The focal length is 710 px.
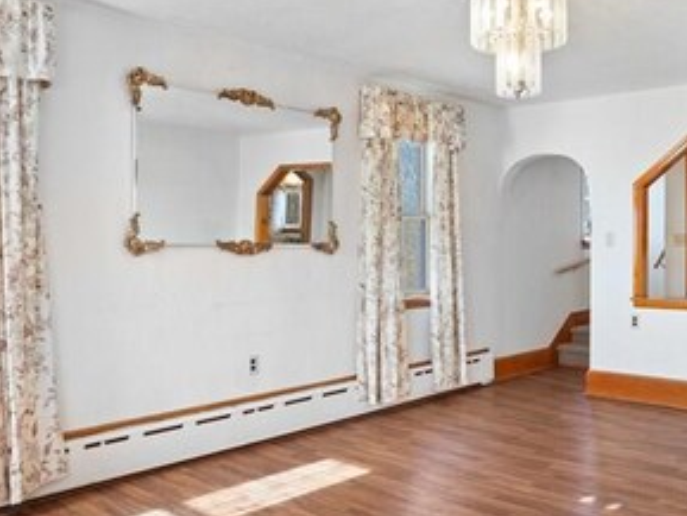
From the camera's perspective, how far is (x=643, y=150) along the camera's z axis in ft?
18.3

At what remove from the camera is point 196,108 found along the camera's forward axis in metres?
4.45

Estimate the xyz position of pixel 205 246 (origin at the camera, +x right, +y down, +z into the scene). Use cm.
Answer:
(-82, -8, 451)

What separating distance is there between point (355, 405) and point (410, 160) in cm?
201

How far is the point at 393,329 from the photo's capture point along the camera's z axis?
543 cm

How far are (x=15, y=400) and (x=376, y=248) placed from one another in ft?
8.49

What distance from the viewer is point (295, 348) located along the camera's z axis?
499 cm

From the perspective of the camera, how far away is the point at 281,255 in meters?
4.91

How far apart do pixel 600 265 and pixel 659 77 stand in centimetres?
167

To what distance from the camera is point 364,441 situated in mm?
4784

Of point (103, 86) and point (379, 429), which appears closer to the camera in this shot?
point (103, 86)

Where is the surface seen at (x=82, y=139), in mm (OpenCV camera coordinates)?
(-1369, -643, 4004)

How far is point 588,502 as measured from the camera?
136 inches

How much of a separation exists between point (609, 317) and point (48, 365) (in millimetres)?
4242

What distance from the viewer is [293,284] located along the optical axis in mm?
4983

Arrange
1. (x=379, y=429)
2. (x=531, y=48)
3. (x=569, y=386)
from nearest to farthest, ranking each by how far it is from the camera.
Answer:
1. (x=531, y=48)
2. (x=379, y=429)
3. (x=569, y=386)

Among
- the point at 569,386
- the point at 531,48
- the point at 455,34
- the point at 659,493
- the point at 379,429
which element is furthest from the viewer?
the point at 569,386

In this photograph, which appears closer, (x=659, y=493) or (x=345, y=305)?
(x=659, y=493)

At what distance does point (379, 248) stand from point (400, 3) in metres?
2.10

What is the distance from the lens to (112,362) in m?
4.12

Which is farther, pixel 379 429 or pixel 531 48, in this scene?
pixel 379 429

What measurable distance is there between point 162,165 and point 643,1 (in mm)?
2835

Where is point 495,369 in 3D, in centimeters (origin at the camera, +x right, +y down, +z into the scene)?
(144, 104, 653)
